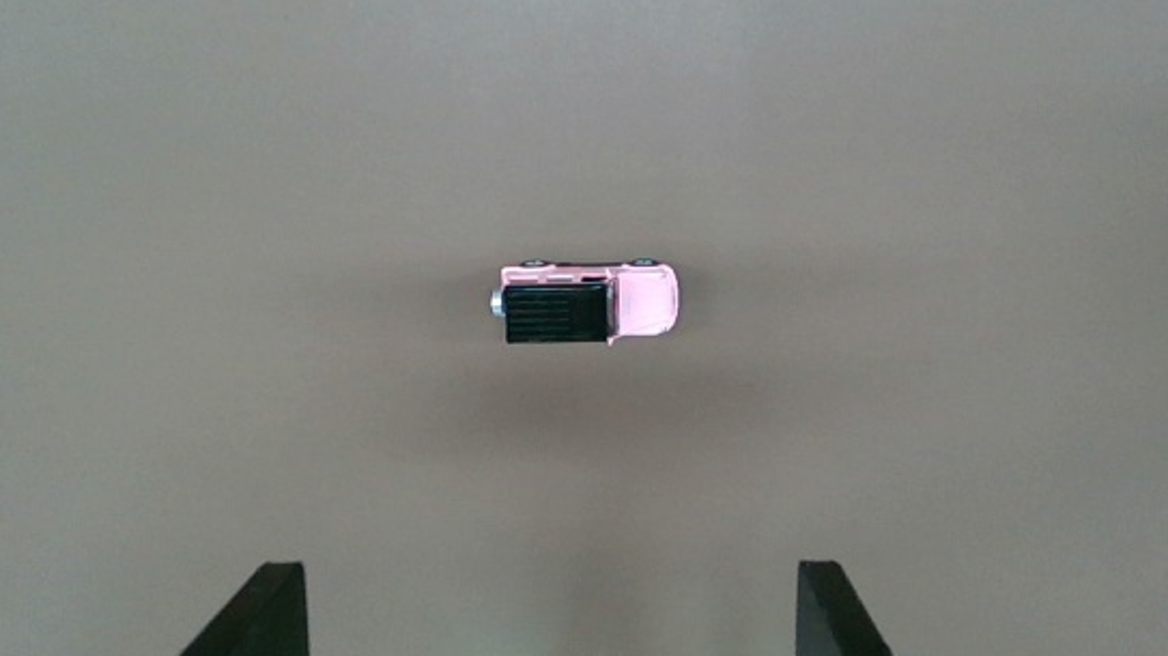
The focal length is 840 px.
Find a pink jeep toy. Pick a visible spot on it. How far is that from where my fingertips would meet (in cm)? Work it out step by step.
Where the fingertips would meet: at (554, 580), depth: about 16.4 cm
Pink jeep toy: at (549, 300), depth: about 57.2 cm
Forward = object depth - fingertip depth = 57.2 - 16.4 = 40.8 cm
Right of the fingertips: about -2.9 cm
Down from the fingertips: about -3.8 cm
Distance = sqrt(forward^2 + right^2 + down^2) = sqrt(40.8^2 + (-2.9)^2 + (-3.8)^2) = 41.1 cm
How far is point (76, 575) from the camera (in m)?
0.685
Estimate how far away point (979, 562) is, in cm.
66.8
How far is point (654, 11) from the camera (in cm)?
57.2
